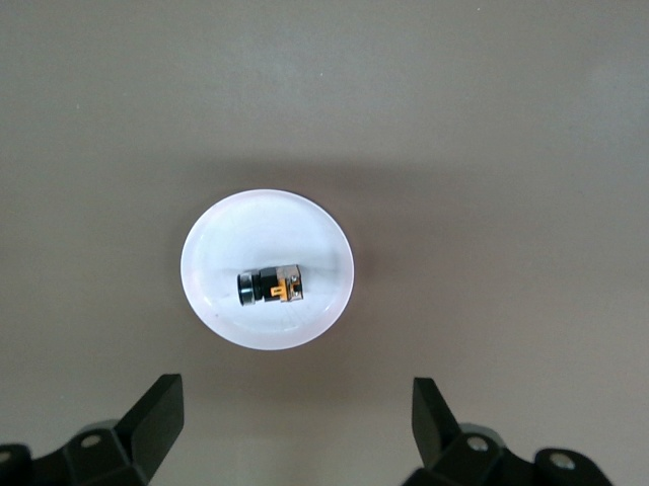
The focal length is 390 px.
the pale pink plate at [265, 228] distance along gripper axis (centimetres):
27
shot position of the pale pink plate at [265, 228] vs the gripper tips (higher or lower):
higher
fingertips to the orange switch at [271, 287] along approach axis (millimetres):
242
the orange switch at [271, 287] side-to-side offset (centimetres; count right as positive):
-4
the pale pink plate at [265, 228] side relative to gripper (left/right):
left
